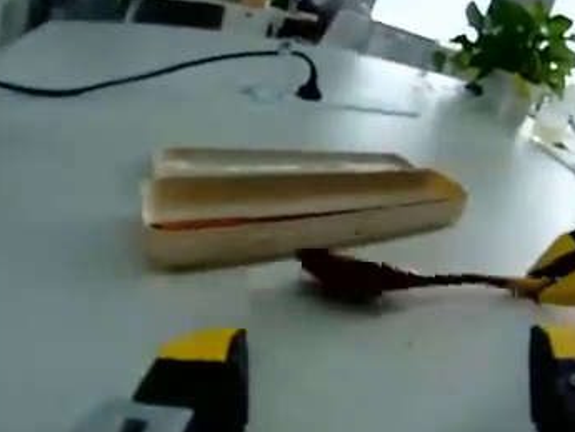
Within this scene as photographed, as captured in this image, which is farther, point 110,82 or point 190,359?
point 110,82

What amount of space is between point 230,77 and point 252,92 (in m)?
0.080

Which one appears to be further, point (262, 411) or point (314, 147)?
point (314, 147)

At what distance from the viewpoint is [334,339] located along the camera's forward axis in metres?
0.154

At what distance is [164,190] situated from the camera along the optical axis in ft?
0.649

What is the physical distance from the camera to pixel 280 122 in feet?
1.219

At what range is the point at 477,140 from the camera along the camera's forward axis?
51.4 cm

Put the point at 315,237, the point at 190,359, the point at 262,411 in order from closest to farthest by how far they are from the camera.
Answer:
the point at 190,359 < the point at 262,411 < the point at 315,237

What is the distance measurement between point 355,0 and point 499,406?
2965mm

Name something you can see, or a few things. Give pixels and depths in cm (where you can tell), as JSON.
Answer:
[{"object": "potted plant", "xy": [522, 47], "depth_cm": 66.3}, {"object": "black cable", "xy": [104, 84]}, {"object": "beige cutlery case", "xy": [292, 209]}]

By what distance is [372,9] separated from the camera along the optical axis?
12.138ft

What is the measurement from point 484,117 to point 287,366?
80.4 cm

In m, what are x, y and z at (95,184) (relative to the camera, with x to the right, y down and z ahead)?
(-0.133, -0.016, 0.211)

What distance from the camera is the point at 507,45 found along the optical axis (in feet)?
2.260

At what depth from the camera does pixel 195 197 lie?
0.208 metres

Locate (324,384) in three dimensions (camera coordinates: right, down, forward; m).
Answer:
(0.011, 0.070, 0.133)

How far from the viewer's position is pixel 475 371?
0.468 ft

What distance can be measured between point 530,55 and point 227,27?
94.04 inches
